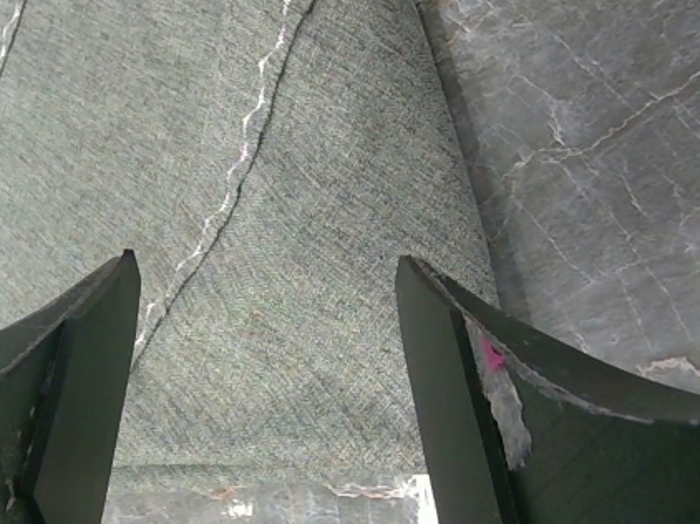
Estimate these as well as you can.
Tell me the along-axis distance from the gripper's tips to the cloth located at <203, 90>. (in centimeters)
approximately 11.9 centimeters

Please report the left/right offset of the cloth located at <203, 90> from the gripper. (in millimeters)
27 millimeters left

